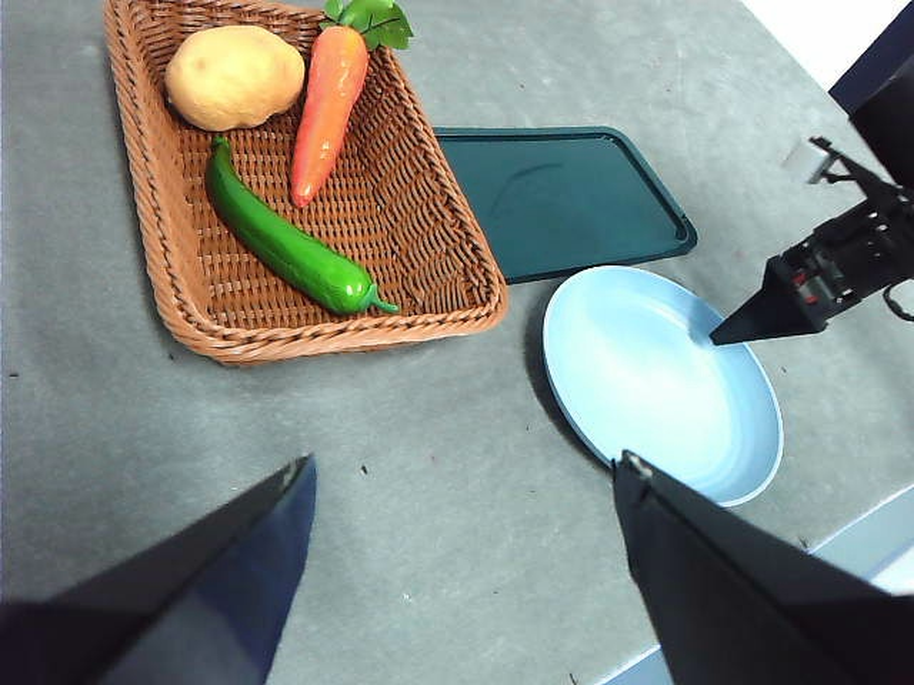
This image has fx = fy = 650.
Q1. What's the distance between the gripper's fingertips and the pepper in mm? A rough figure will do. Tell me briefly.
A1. About 288mm straight-line.

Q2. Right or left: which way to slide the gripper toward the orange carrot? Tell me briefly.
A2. Confirmed: left.

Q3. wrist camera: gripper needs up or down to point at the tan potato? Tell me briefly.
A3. Up, toward the tan potato.

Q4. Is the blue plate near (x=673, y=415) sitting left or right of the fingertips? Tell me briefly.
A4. Easy: right.

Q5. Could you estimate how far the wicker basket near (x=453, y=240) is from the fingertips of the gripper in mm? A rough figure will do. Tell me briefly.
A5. 308mm.

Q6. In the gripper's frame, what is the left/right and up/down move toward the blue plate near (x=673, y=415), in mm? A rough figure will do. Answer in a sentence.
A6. Go 149mm to the right and 145mm down.

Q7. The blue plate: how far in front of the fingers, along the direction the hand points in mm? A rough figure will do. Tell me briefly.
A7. 321mm or so.

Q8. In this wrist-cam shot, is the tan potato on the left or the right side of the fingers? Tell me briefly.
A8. From what I can see, left.

